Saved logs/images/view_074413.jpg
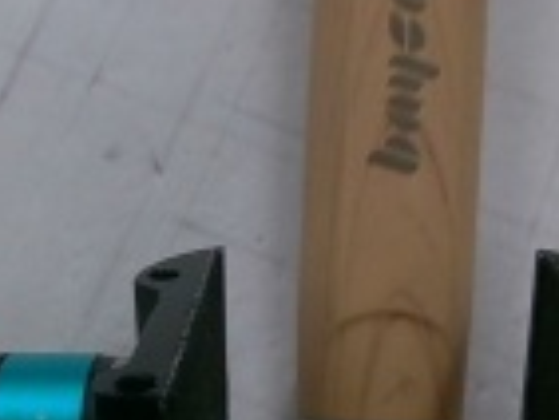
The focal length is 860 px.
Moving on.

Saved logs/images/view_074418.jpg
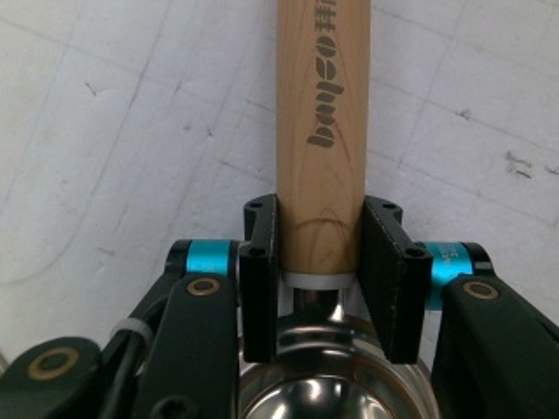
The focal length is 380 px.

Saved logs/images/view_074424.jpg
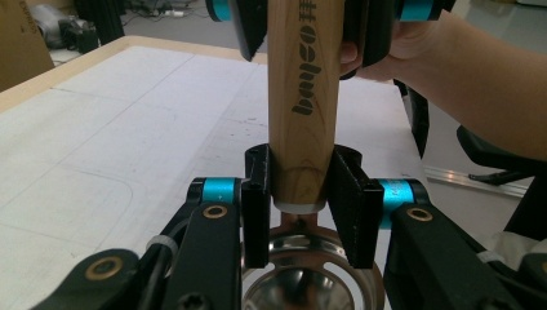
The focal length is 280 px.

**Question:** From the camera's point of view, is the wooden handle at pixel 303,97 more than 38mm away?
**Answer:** yes

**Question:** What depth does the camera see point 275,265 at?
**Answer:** approx. 90mm

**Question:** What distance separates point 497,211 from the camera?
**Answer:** approx. 1155mm

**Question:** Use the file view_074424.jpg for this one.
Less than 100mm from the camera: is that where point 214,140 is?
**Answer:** no

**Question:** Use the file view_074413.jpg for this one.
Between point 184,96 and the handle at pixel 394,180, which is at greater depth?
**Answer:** point 184,96

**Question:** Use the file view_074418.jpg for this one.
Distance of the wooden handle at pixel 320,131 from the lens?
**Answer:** approx. 78mm

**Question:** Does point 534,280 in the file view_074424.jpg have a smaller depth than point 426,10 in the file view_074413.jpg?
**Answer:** yes

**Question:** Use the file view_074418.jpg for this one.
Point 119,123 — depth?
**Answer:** approx. 114mm

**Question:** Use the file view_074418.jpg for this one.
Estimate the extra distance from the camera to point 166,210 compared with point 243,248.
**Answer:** approx. 39mm

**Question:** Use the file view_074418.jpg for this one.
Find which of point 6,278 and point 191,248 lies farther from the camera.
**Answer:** point 6,278

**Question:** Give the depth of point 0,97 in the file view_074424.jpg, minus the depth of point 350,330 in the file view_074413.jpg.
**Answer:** 261mm

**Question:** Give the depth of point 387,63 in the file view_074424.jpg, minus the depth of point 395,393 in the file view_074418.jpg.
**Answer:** 164mm

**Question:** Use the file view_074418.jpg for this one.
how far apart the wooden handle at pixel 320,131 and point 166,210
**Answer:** approx. 57mm

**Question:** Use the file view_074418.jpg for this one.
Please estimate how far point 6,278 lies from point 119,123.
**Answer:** approx. 59mm

